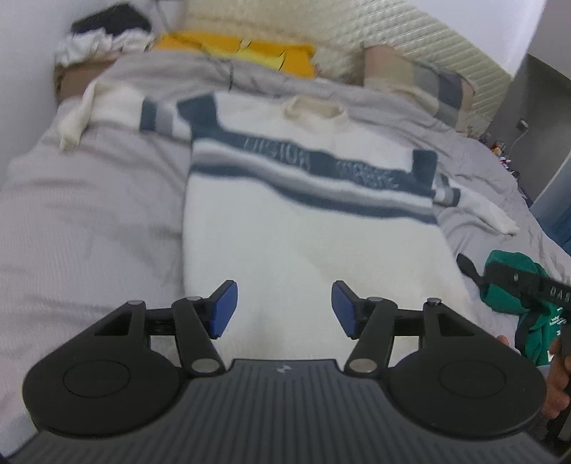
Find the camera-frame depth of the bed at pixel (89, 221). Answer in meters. Approx. 0.300 meters.
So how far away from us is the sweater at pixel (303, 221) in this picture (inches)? Approx. 15.7 inches.
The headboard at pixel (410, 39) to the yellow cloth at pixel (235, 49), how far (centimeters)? Approx. 84.7 centimeters.
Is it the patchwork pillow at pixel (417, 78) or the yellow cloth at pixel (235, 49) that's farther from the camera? The patchwork pillow.
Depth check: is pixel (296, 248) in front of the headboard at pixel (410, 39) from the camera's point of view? Yep.
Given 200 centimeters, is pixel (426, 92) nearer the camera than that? Yep.
